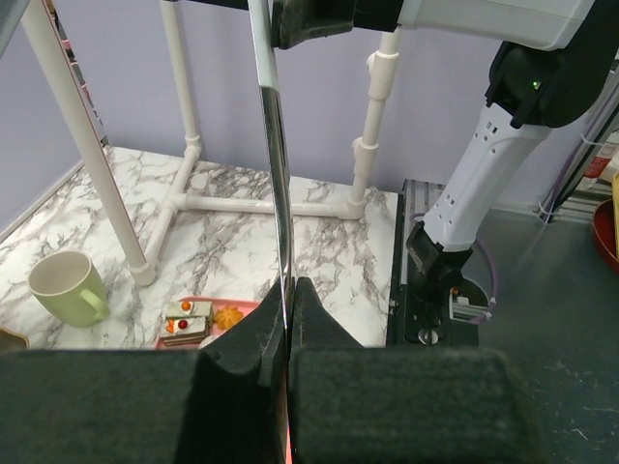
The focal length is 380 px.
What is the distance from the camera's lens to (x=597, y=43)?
322 millimetres

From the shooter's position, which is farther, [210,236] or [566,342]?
[210,236]

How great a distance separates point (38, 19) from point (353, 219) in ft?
1.87

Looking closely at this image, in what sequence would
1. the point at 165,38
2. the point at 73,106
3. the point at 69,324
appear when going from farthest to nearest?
the point at 165,38 → the point at 69,324 → the point at 73,106

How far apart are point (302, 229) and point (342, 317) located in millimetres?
207

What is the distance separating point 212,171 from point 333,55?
14.39 inches

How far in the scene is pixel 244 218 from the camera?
0.76m

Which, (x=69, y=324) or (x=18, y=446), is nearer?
(x=18, y=446)

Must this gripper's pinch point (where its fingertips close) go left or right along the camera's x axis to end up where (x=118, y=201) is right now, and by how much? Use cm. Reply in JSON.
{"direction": "left", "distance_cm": 25.4}

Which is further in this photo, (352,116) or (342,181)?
(342,181)

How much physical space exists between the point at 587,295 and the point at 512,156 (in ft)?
1.34

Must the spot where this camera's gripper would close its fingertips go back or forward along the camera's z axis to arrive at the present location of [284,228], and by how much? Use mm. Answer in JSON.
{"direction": "back", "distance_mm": 32}

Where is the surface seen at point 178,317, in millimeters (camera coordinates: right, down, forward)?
(-196, 118, 553)

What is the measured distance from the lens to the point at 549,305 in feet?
2.12

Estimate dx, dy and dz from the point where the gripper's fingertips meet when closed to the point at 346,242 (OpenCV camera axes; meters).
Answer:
(0.072, -0.008, 0.582)

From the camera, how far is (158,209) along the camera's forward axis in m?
0.77

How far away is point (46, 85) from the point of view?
0.77 m

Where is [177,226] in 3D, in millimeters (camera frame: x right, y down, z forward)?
(-263, -20, 735)

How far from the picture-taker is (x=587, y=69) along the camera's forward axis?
33.6 cm

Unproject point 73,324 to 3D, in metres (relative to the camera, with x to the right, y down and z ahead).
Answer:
(-0.358, 0.131, 0.563)

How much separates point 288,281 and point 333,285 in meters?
0.54

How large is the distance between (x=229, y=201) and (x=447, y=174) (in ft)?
1.54

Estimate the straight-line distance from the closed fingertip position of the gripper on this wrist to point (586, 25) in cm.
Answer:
35.2

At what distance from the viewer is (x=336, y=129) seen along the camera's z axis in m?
0.80

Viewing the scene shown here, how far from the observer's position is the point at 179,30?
704mm

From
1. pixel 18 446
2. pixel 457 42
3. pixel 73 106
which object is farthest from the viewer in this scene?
pixel 457 42

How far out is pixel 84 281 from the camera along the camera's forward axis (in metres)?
0.52
